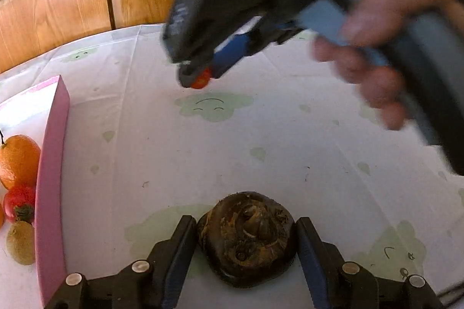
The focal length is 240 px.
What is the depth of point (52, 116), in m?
0.13
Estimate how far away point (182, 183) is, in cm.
14.4
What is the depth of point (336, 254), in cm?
8.4
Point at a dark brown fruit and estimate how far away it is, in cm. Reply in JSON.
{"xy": [247, 237], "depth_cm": 9.9}
